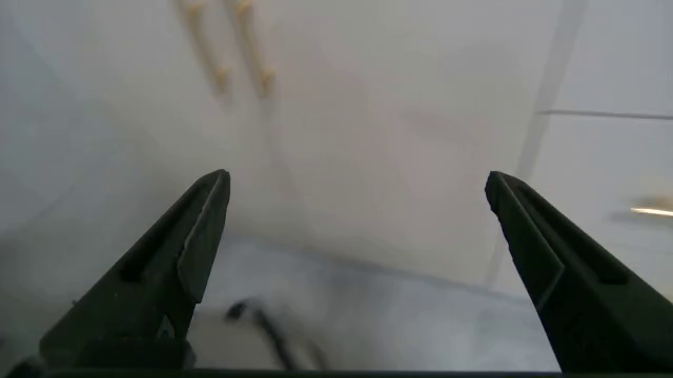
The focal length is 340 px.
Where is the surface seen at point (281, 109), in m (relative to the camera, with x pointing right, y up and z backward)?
(-0.085, 0.125, -0.546)

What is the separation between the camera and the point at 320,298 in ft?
2.746

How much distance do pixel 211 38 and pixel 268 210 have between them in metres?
0.423

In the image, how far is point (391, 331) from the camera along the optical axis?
2.467 ft

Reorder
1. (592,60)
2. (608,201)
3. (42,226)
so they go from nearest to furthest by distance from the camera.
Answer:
1. (592,60)
2. (608,201)
3. (42,226)

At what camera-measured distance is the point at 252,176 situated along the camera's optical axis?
0.719 metres

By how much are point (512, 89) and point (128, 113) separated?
0.682 meters

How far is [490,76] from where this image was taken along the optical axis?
402 mm

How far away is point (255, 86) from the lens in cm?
52.8

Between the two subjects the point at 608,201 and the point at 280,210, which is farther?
the point at 280,210

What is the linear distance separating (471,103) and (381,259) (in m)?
0.506

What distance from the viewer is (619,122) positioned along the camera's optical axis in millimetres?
402

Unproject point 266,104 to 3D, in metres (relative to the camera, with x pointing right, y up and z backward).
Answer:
(-0.109, 0.133, -0.546)

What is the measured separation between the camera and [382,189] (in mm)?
623

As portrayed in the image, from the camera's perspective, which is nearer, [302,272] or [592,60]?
[592,60]

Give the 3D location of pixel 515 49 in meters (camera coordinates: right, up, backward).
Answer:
(0.196, 0.150, -0.370)

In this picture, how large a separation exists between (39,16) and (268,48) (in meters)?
0.394

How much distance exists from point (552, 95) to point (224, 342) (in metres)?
0.816

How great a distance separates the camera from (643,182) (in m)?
0.456

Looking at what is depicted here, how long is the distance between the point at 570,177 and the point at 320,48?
1.287 ft

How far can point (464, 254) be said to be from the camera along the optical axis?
2.358 ft

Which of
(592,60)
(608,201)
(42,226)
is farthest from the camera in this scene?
(42,226)

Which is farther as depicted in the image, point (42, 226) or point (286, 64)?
point (42, 226)
